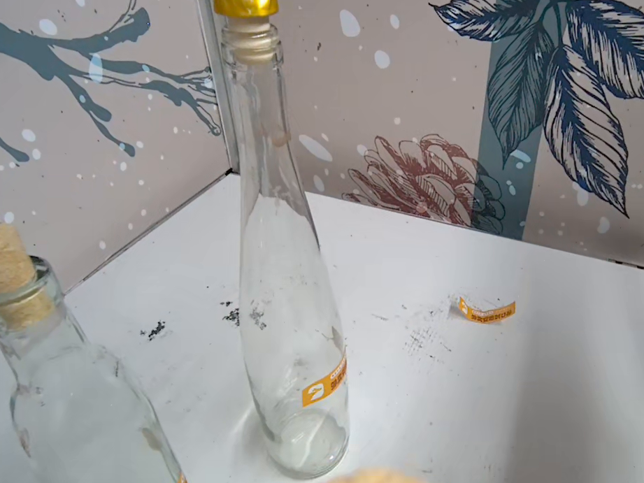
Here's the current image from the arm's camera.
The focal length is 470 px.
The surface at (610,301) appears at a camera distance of 0.538 m.
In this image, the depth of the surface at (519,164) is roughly 0.663 m.
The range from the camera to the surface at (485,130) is 0.663 m.
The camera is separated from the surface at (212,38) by 0.805 m.
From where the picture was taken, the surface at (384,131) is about 0.747 m away.
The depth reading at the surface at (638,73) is 0.530 m.
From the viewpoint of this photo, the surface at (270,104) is 0.262 m away.
